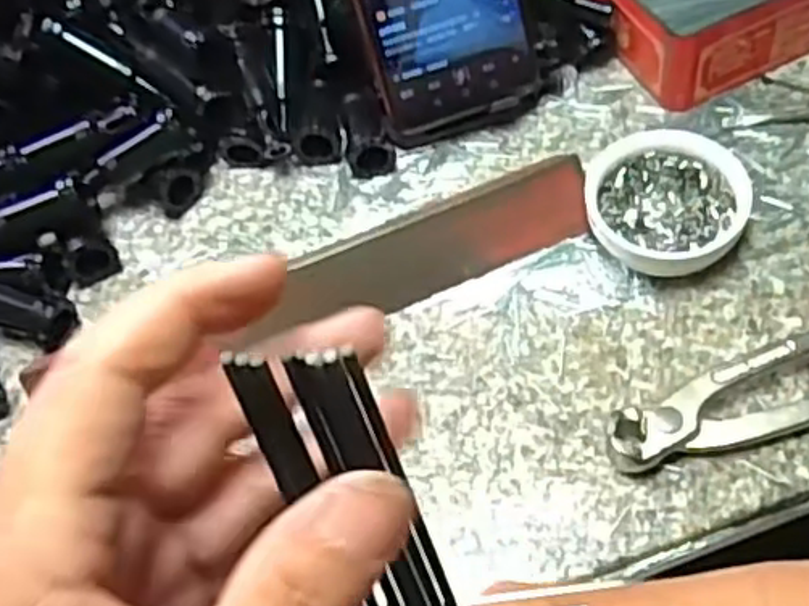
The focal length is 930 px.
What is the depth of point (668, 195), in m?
0.42
